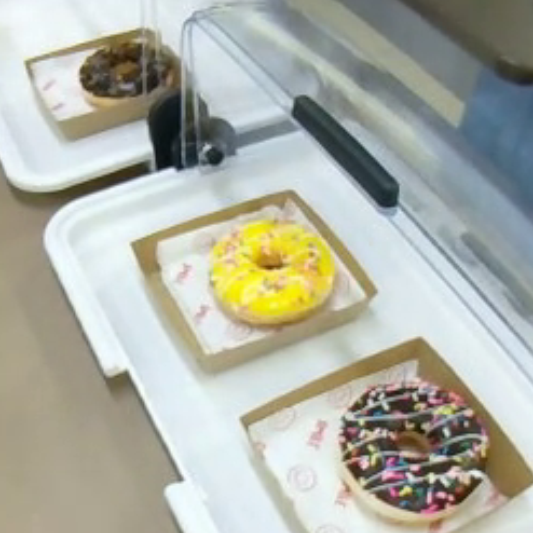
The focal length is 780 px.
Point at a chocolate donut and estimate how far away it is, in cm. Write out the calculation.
Position in the image: (413, 441)
Edge pixels: (339, 452), (486, 452)
Apparent span = 486 - 339 = 147 px
True span ≈ 9.1 cm
Distance from the camera = focal length * true span / apparent span = 780 * 9.1 / 147 = 48.3 cm
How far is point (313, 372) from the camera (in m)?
0.536
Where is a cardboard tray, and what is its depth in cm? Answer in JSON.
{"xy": [272, 339], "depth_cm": 53.5}
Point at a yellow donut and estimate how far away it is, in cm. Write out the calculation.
Position in the image: (272, 268)
Edge pixels: (210, 272), (333, 272)
Apparent span = 333 - 210 = 123 px
True span ≈ 9.0 cm
Distance from the camera = focal length * true span / apparent span = 780 * 9.0 / 123 = 57.1 cm
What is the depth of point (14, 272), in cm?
61.3
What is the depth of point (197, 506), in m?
0.458
